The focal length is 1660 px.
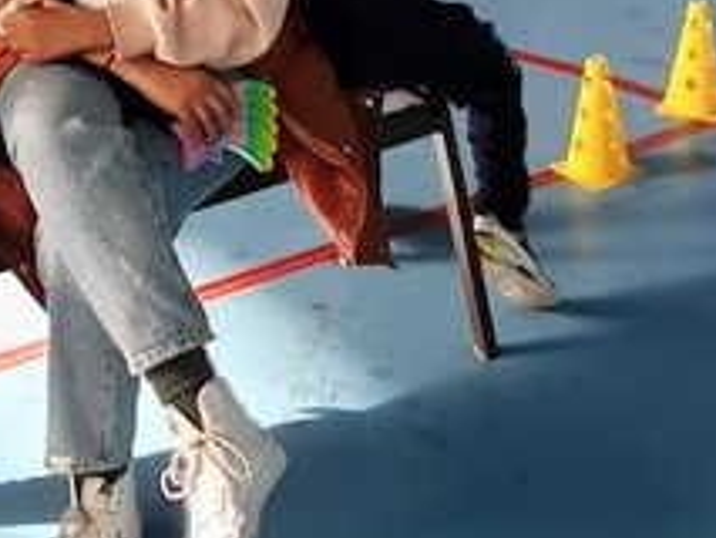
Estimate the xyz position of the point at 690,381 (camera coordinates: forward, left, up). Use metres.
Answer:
(2.86, -0.55, -0.19)

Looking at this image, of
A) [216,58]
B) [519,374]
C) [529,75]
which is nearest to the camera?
[216,58]

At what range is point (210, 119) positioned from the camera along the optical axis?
242 cm

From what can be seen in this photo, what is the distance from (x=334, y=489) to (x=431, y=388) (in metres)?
0.34

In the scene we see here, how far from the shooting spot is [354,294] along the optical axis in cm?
317

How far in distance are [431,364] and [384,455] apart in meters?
0.29

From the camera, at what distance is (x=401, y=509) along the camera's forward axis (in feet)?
8.34

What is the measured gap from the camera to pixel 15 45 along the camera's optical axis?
2.39m

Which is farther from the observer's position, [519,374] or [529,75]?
[529,75]

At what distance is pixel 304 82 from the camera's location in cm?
257

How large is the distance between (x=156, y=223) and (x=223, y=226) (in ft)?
3.99

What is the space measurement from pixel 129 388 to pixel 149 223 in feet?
0.81

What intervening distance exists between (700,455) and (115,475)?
3.02 ft

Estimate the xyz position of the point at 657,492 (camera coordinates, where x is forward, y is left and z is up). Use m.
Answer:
(2.57, -0.44, -0.33)

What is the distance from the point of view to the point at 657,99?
3.99 meters

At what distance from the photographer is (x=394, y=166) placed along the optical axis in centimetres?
375

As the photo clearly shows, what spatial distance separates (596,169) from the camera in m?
3.56

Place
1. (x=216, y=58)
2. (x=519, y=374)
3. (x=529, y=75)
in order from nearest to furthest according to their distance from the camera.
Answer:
(x=216, y=58)
(x=519, y=374)
(x=529, y=75)

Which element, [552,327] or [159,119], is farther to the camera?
[552,327]

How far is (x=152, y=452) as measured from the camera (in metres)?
2.69

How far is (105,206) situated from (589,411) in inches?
38.1

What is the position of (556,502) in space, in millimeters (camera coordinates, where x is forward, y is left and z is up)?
(2551, -293, -350)
